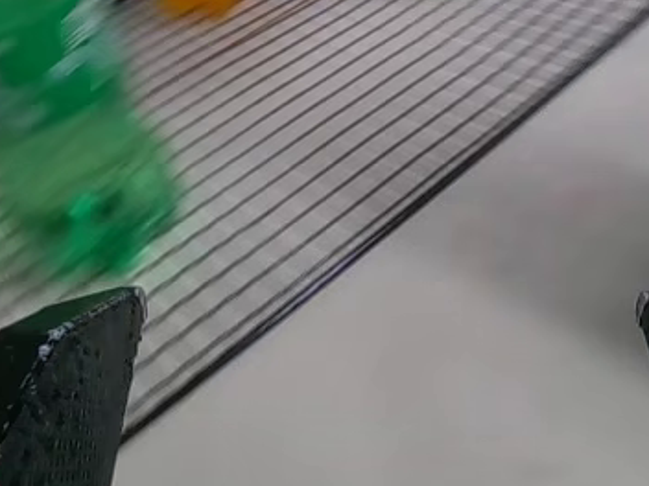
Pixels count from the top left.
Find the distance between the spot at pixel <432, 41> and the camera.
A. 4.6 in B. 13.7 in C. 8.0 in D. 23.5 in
B.
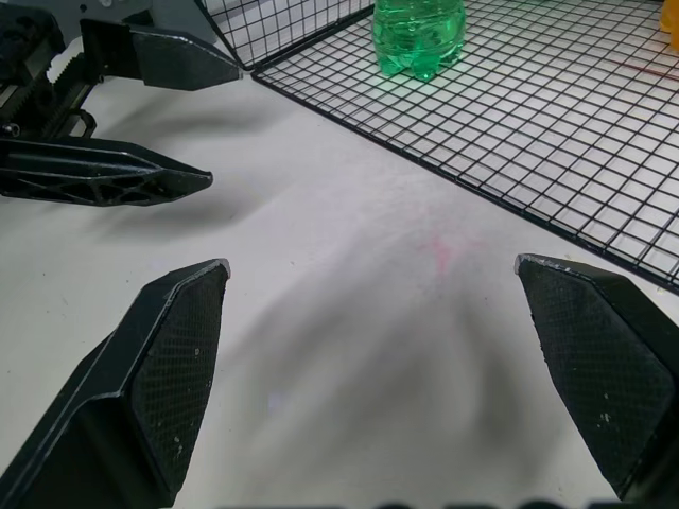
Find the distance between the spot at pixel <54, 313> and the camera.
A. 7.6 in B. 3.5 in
A.
